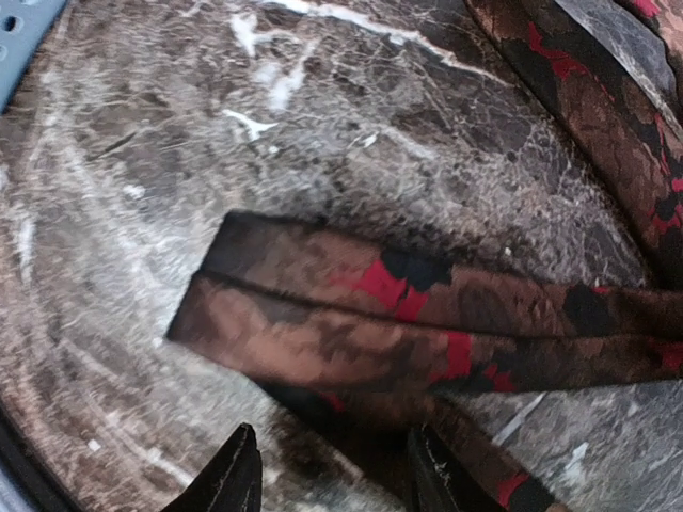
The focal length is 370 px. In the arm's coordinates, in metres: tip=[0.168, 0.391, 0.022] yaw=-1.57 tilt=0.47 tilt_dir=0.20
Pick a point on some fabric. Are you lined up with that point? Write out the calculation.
Fabric: pixel (297, 304)
Spot straight below the gripper: (335, 429)
Error right in the picture ≈ -0.004 m
Error up in the picture ≈ 0.043 m
Picture right, in the arm's axes = (cos(yaw), sin(yaw)) = (cos(-1.57), sin(-1.57)) = (0.001, -1.000)
Picture up, in the arm's axes = (-sin(yaw), cos(yaw)) = (1.000, 0.001)
Move = error right · picture right + error up · picture up = -0.004 · (0.001, -1.000) + 0.043 · (1.000, 0.001) = (0.043, 0.004) m
Target = tip + move = (0.168, 0.391) + (0.043, 0.004) = (0.211, 0.395) m
Distance to move = √(0.043² + 0.004²) = 0.043 m
Lined up (within 0.02 m)? 0.043 ≥ 0.02, so no
